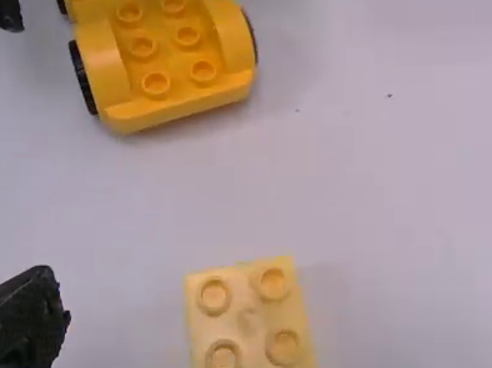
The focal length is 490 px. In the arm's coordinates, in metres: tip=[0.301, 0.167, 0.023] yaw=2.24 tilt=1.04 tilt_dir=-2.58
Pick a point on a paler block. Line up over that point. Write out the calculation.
Paler block: pixel (254, 358)
Going straight down, the gripper lands at: (271, 328)
Error right in the picture ≈ -0.004 m
Error up in the picture ≈ -0.007 m
Picture right, in the arm's axes = (cos(yaw), sin(yaw)) = (cos(2.24), sin(2.24)) = (-0.620, 0.784)
Picture up, in the arm's axes = (-sin(yaw), cos(yaw)) = (-0.784, -0.620)
Move = error right × picture right + error up × picture up = -0.004 × (-0.620, 0.784) + (-0.007) × (-0.784, -0.620) = (0.008, 0.001) m
Goal = tip + move = (0.301, 0.167) + (0.008, 0.001) = (0.309, 0.168) m
Distance to move = √(0.008² + 0.001²) = 0.008 m
Lined up before the move (within 0.02 m)? 0.008 < 0.02, so yes
